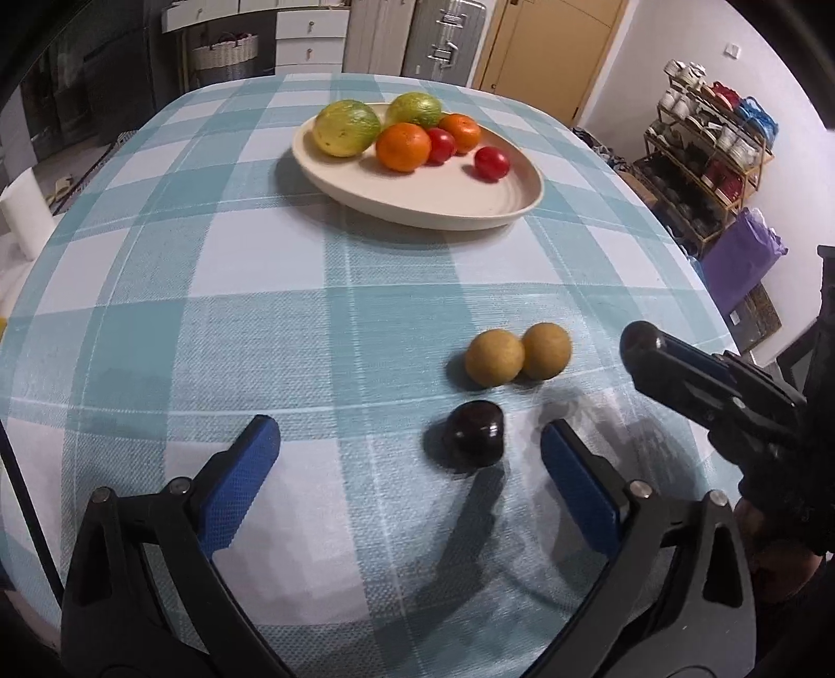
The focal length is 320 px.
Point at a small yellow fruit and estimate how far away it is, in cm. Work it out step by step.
Pixel: (494, 359)
Edge pixels: (472, 379), (516, 336)
Size in the image = sqrt((516 - 472)^2 + (379 - 336)^2) = 62 px
Physical size: about 2.7 cm
Depth = focal length * physical size / size in the image = 320 * 2.7 / 62 = 13.9 cm
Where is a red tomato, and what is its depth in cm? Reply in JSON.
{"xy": [491, 163], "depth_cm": 23.3}
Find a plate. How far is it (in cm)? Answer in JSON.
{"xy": [444, 196], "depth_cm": 22.1}
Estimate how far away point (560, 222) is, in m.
0.244
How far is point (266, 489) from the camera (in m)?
0.103
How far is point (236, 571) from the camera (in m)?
0.081
